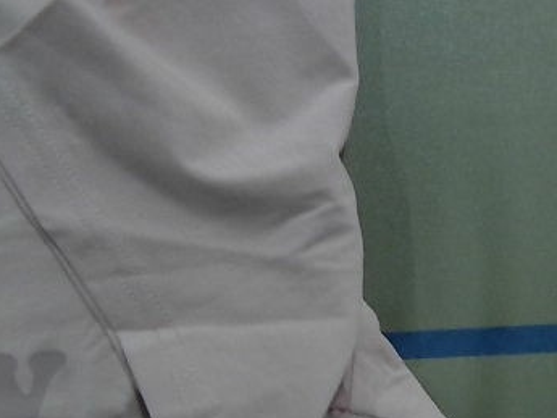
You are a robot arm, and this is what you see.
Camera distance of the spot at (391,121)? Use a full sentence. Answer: The spot at (391,121) sits 26.0 cm from the camera.
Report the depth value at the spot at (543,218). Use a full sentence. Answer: The spot at (543,218) sits 25.2 cm from the camera.
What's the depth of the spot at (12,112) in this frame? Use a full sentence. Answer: The spot at (12,112) sits 26.7 cm from the camera.
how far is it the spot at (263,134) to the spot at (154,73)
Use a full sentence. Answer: The Euclidean distance from the spot at (263,134) to the spot at (154,73) measures 4.3 cm.
